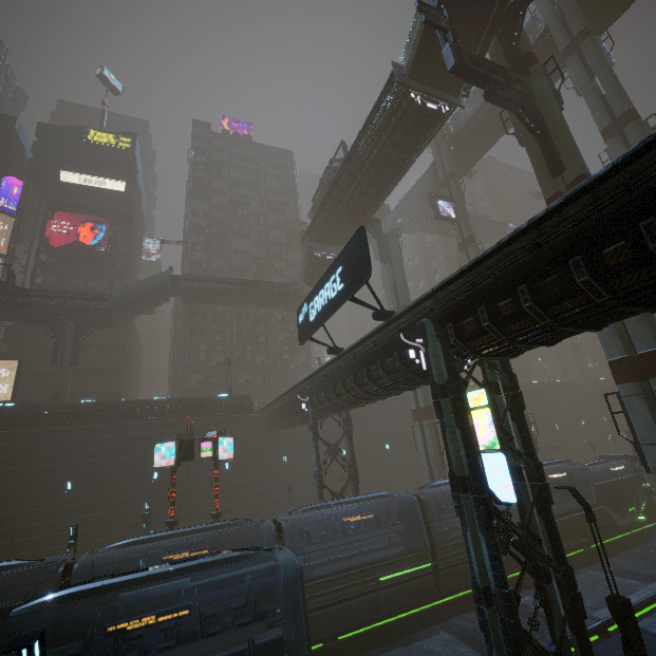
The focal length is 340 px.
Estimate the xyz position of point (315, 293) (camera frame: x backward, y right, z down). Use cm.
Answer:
(-1557, -57, -160)

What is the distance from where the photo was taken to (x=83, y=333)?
3466 cm

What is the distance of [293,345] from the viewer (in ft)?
162

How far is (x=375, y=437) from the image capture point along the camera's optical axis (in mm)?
38569

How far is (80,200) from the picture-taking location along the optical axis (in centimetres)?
4760

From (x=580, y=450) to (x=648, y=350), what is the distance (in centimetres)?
4728

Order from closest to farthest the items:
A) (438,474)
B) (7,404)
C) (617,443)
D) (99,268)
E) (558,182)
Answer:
1. (558,182)
2. (438,474)
3. (7,404)
4. (99,268)
5. (617,443)

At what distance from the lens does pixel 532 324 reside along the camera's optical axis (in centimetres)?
880

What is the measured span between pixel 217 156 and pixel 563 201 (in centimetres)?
6274

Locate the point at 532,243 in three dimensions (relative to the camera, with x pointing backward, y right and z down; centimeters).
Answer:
(-835, 510, -210)

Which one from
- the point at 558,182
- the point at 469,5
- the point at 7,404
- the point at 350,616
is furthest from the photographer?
the point at 7,404

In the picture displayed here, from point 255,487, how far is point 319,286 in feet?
82.2

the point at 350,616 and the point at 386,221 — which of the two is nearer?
the point at 350,616

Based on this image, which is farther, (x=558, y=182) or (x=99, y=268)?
(x=99, y=268)

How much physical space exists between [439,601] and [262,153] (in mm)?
66671

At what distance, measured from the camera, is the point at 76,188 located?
47070 mm

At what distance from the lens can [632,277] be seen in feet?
21.8

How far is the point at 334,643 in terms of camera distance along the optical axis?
52.9 feet

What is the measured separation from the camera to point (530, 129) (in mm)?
18100

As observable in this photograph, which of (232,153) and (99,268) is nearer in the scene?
(99,268)

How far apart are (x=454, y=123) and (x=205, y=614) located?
166 feet

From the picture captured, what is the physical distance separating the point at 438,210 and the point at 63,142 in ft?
173

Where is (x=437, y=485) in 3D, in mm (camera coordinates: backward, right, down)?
(-20979, 6863, 9826)
